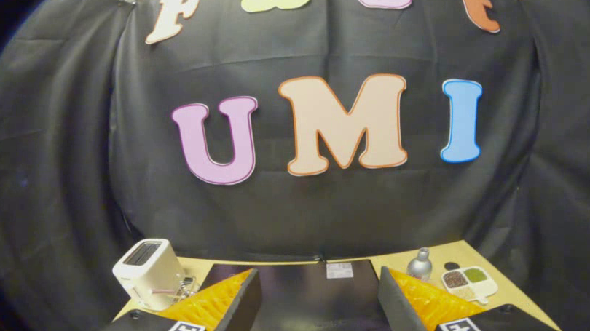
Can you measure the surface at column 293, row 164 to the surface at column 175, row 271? About 54.8 centimeters apart.
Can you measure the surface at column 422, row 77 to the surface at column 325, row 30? About 33.7 centimeters apart.
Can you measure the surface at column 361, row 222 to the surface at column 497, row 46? About 93.0 centimeters apart.
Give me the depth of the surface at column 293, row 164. Approximately 70.4 centimeters.
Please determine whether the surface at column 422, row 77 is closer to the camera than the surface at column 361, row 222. Yes
